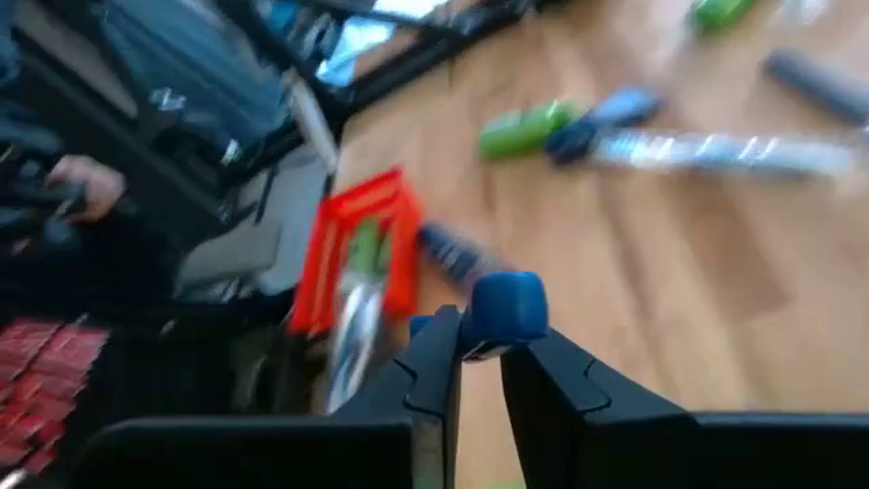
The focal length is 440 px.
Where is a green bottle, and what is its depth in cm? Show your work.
Location: (513, 135)
Endpoints: (480, 143), (574, 118)
Span in the image = sqrt((574 - 480)^2 + (143 - 118)^2) = 97 px
Real span: about 9.3 cm
Distance from the camera = focal length * real span / span in the image = 440 * 9.3 / 97 = 42.2 cm
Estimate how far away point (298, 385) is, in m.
0.376
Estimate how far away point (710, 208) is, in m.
0.306
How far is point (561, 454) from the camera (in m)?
0.065
